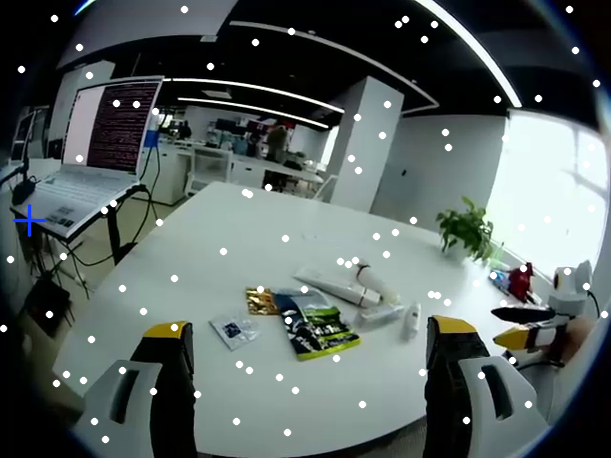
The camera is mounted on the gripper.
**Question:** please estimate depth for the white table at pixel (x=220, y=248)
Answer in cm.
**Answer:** 45.5

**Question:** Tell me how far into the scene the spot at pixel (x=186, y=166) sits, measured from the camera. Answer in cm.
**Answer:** 226.4

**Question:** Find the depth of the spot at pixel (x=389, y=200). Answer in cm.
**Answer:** 363.6

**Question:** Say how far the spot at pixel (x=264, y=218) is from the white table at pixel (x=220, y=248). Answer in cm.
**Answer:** 29.2

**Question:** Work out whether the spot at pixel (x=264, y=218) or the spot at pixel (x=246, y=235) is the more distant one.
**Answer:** spot at pixel (x=264, y=218)

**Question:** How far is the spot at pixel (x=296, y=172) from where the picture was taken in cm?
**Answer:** 287.9

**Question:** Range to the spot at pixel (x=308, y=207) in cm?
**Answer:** 106.3

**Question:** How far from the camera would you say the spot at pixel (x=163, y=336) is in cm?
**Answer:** 6.7

